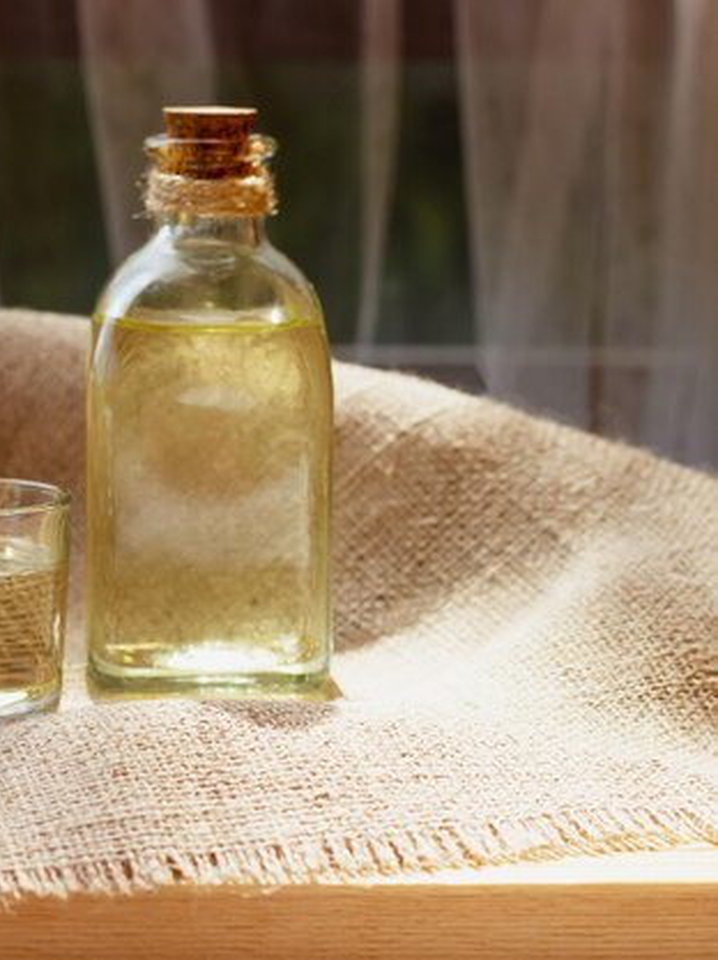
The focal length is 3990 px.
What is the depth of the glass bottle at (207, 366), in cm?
122.7
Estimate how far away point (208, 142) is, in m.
1.199
